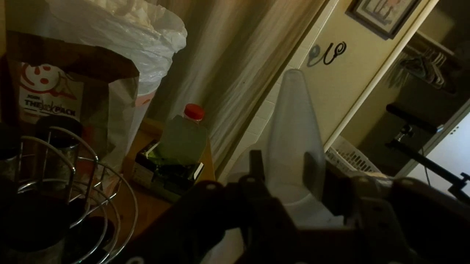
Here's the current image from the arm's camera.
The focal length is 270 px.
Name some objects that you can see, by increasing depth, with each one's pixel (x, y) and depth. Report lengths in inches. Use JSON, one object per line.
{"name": "spice jar", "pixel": [34, 228], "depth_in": 8.4}
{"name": "spice jar", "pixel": [10, 136], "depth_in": 10.4}
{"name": "spice jar", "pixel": [48, 162], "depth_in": 12.0}
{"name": "brown paper bag", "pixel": [96, 87], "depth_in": 14.3}
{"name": "brown paper bag", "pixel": [4, 76], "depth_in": 14.8}
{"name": "white plastic bag", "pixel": [148, 35], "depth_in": 19.4}
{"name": "black green box", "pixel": [169, 179], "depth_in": 23.1}
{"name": "plastic bottle", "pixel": [183, 140], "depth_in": 24.1}
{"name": "beige curtain", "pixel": [230, 59], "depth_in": 50.8}
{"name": "black metal wall hook", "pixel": [340, 48], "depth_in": 60.7}
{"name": "white laundry basket", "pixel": [343, 155], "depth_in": 92.0}

